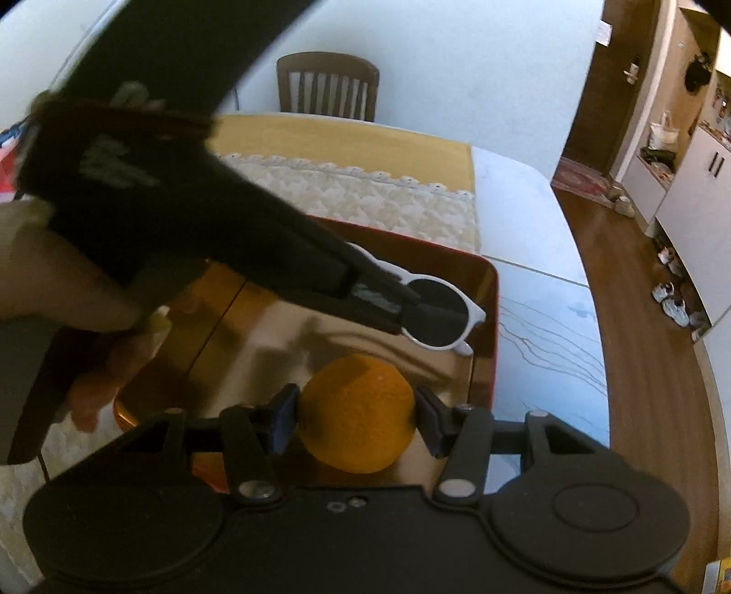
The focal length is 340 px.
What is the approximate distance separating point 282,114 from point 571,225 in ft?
5.951

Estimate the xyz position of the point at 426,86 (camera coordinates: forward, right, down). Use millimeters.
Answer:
(959, 229, -774)

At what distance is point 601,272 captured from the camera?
143.9 cm

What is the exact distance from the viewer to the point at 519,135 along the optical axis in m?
0.998

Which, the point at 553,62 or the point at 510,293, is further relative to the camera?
the point at 553,62

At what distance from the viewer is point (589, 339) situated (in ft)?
0.848

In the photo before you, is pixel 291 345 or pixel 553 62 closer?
pixel 291 345

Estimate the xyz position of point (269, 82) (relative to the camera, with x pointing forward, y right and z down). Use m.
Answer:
(1.052, -0.341, -0.878)

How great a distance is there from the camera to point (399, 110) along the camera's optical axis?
105.7 centimetres

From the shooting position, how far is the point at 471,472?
6.3 centimetres

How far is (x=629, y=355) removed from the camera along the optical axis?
1126mm

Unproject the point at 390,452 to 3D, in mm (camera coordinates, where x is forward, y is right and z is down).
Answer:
(121, 12, 53)

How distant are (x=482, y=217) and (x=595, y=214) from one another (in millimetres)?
2118

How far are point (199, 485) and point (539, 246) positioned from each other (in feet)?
1.240

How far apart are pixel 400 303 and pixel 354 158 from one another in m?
0.360

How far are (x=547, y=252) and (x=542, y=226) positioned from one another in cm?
5.0

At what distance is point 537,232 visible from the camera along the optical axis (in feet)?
1.146

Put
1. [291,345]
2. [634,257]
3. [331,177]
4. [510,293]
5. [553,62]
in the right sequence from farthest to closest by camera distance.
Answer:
[634,257] > [553,62] > [331,177] > [510,293] > [291,345]

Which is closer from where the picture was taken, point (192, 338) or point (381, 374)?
point (381, 374)

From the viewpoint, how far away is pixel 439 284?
0.193 meters

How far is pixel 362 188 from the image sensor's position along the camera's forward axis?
37.0 cm

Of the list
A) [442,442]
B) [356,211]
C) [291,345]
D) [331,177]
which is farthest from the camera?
[331,177]

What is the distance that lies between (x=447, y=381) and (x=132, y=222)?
0.207 meters
